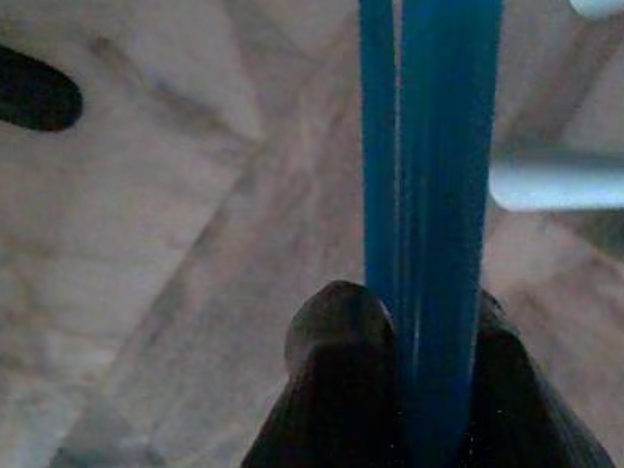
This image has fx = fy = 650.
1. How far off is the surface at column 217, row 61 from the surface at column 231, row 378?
0.359 metres
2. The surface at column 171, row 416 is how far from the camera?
0.748 metres
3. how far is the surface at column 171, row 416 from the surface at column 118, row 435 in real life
0.062 metres
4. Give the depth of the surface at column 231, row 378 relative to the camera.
0.757 metres
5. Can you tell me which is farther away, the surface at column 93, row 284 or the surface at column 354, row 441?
the surface at column 93, row 284
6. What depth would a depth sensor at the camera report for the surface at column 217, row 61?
0.700 metres
